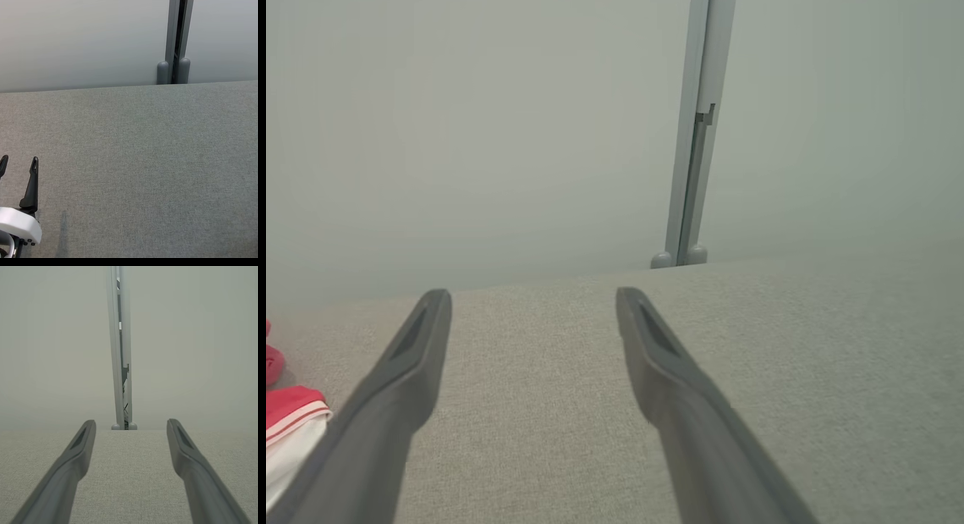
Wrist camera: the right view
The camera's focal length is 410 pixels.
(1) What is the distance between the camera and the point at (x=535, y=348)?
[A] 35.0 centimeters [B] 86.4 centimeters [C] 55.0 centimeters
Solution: [A] 35.0 centimeters
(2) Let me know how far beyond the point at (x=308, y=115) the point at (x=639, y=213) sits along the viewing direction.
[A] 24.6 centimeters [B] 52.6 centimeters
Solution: [A] 24.6 centimeters
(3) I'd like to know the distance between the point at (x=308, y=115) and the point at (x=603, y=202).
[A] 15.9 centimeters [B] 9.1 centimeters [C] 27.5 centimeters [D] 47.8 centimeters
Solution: [D] 47.8 centimeters
